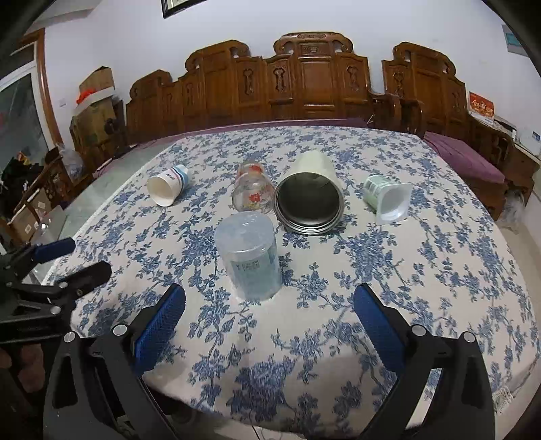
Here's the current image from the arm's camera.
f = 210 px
the surface at (375, 352) depth from viewpoint	15.3 cm
range to the surface at (285, 300)	21.4 cm
the surface at (251, 283) depth from viewpoint	19.5 cm
closer: the surface at (232, 358) or the surface at (435, 167)	the surface at (232, 358)
farther of the surface at (122, 238) and the surface at (220, 87)	the surface at (220, 87)
line length the surface at (435, 167) to the surface at (122, 238)	74.4 cm
measured distance the surface at (375, 352) to the surface at (220, 87)	162.7 cm
